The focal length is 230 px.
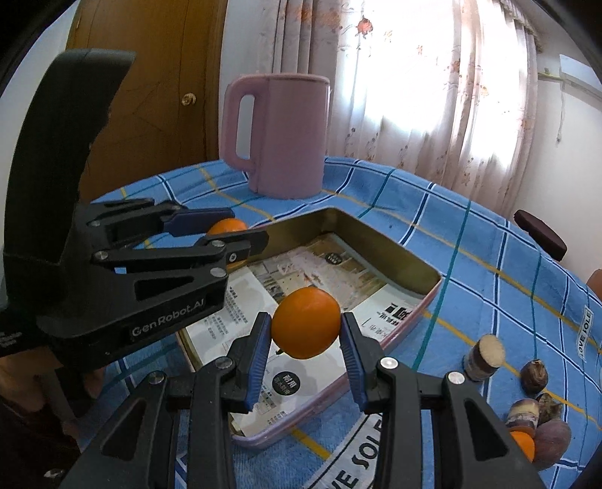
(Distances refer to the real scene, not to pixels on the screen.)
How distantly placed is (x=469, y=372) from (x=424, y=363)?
46 mm

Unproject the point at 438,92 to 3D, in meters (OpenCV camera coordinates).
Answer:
(0.751, -0.923, 0.864)

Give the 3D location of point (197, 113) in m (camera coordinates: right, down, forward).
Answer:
(-0.456, -0.624, 0.771)

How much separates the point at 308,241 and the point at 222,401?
0.22 meters

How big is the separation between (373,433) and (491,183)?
207.8 centimetres

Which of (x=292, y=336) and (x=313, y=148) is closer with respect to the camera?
(x=292, y=336)

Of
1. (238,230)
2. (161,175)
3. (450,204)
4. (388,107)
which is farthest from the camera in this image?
(388,107)

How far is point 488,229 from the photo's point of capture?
0.28m

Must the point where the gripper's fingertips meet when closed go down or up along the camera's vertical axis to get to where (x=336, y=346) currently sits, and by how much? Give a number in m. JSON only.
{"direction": "down", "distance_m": 0.030}

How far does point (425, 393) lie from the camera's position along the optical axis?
0.204ft

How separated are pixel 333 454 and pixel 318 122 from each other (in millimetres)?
402

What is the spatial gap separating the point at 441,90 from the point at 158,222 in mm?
1447

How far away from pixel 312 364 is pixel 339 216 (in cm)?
16.5

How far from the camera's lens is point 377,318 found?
0.620 feet

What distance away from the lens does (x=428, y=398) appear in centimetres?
6.1

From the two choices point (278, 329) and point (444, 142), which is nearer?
point (278, 329)

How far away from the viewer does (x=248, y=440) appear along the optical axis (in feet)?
0.24

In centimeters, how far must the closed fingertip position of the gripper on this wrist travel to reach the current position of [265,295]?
8.2

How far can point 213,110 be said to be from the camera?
79.1cm

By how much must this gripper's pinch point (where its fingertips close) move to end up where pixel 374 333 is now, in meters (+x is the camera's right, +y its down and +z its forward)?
(0.057, 0.024, 0.046)

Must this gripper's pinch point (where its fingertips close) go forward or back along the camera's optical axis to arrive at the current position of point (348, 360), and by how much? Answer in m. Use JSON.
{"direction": "back", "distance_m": 0.038}

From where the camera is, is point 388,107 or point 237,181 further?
point 388,107

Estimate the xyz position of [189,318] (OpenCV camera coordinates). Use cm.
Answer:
(-4.3, 2.3, 7.8)

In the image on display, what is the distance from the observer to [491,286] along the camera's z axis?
0.761 feet

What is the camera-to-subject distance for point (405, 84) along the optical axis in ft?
2.72

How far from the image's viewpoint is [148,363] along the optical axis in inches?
5.22

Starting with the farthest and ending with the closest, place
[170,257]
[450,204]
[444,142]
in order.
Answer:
[444,142]
[450,204]
[170,257]
